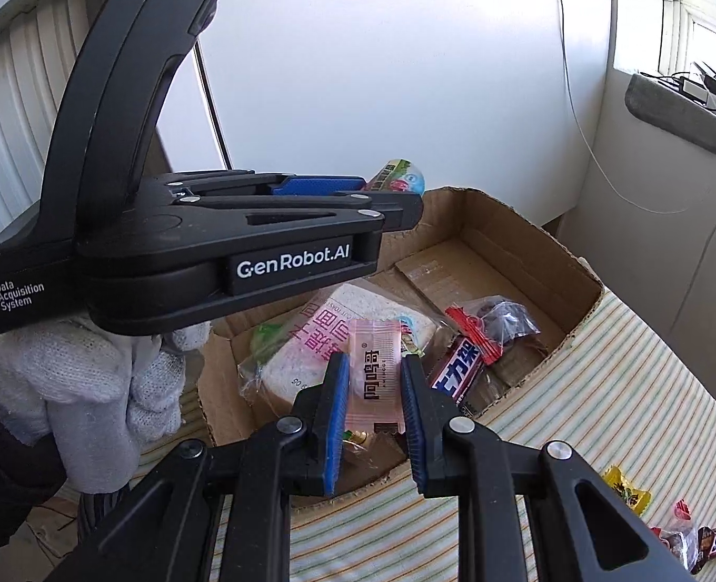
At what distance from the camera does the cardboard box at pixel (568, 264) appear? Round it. 20 cm
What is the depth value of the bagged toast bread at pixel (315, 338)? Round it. 19 cm
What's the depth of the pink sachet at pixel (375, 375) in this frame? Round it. 12 cm
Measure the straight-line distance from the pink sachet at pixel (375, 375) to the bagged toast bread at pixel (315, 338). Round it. 8 cm
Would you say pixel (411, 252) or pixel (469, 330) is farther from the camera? pixel (411, 252)
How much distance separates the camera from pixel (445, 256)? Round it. 29 cm
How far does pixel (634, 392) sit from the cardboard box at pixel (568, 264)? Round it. 12 cm
